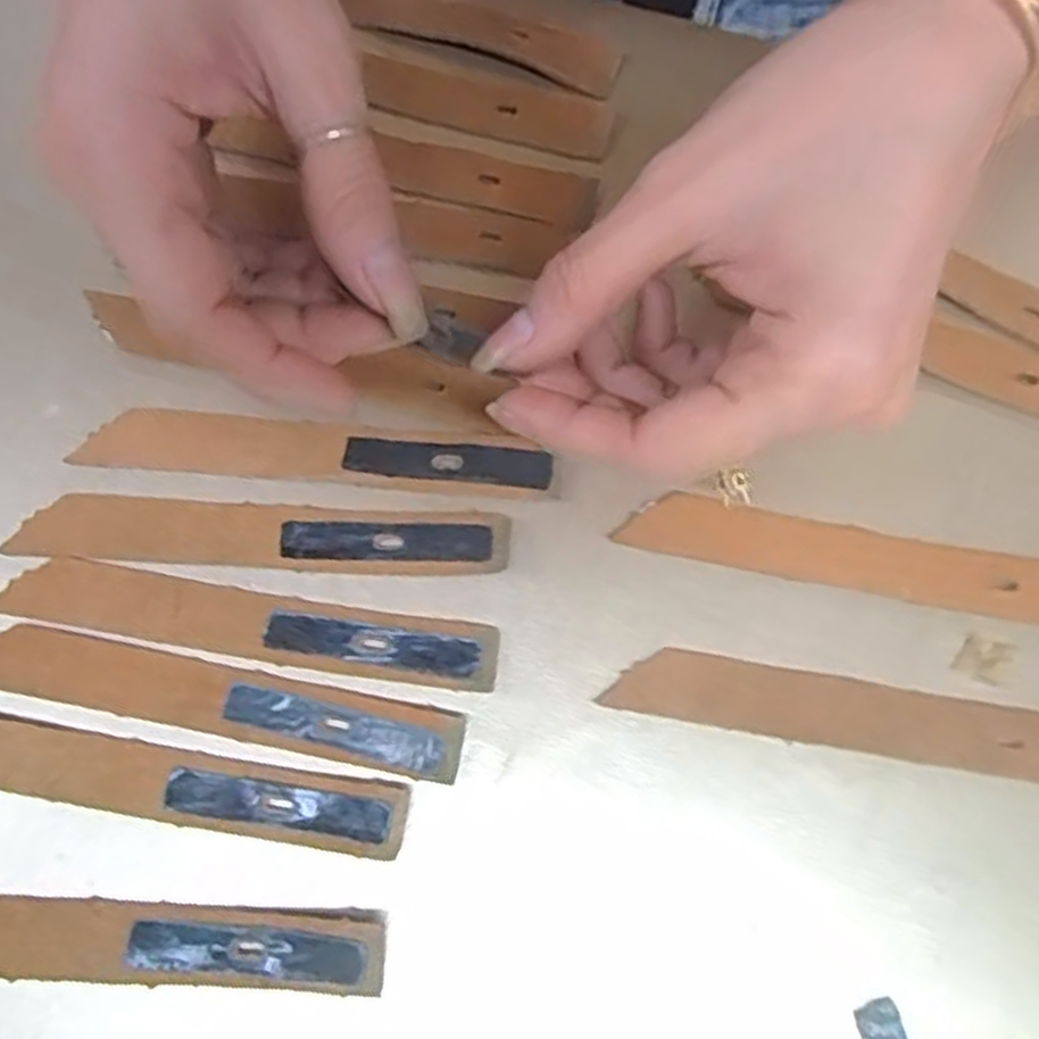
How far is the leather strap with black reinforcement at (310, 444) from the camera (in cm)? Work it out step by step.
Endpoints: (88, 435), (555, 471)
Real size ~ 12.3 cm
Size in the image = sqrt((555 - 88)**2 + (471 - 435)**2) = 468 px
Focal length ~ 910 px
Distance = focal length * real size / size in the image = 910 * 12.3 / 468 = 23.9 cm
